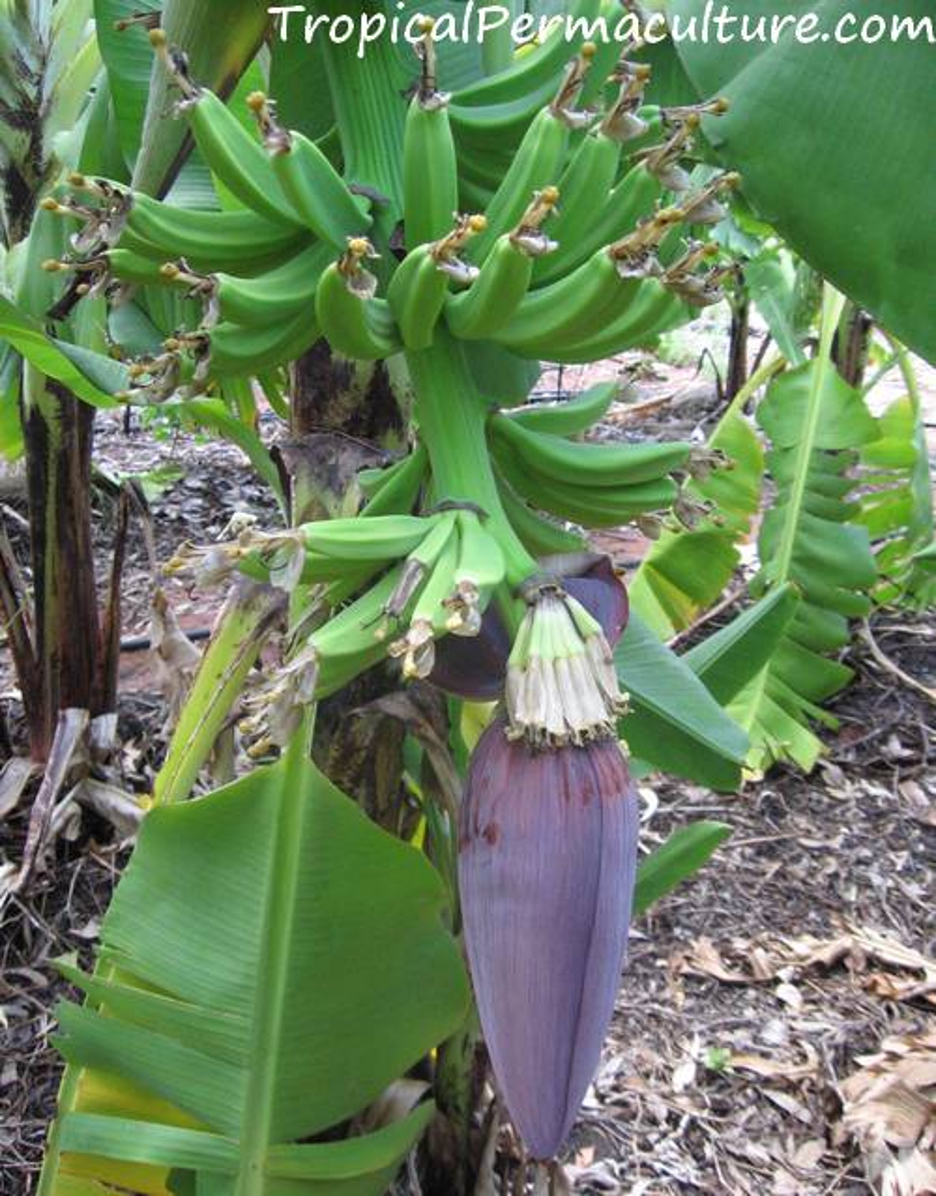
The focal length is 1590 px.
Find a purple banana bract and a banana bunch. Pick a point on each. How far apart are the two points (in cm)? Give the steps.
Purple banana bract: at (545, 916), depth ≈ 95.3 cm
Banana bunch: at (427, 292), depth ≈ 99.3 cm
Gap across the image ≈ 38.8 cm
Depth gap = 99.3 − 95.3 = 4.0 cm
Distance = √(gap across the image² + depth gap²) = √(38.8² + 4.0²) = 39.0 cm
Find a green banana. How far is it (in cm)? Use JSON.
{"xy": [429, 156], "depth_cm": 100.7}
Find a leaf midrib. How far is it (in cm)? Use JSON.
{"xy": [807, 433], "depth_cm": 270.5}
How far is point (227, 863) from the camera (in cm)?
111.1
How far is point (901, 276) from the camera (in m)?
0.931
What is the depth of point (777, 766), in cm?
267.9
